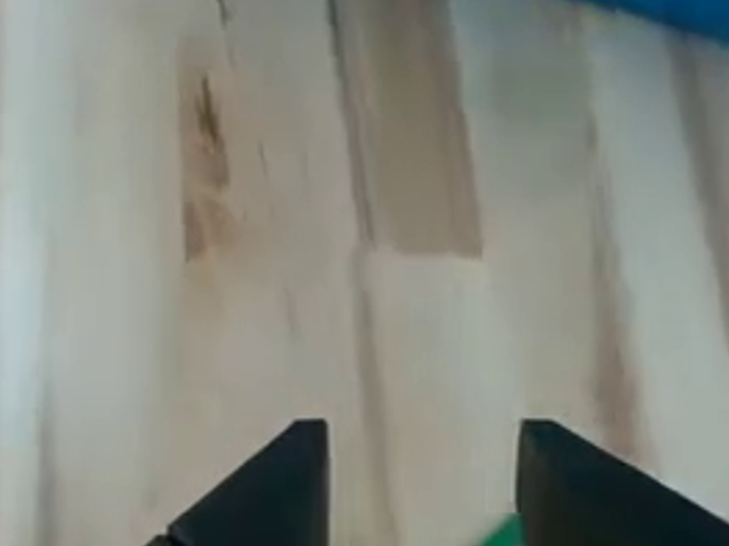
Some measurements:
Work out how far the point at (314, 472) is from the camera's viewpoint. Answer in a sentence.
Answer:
Its depth is about 8.9cm.
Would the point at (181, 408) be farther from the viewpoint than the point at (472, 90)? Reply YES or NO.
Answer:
NO.
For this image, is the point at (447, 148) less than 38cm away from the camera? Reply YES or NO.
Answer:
YES.
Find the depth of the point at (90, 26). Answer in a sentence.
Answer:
It's 23.1cm away.
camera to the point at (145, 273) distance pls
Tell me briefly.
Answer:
Somewhere near 21.6cm.
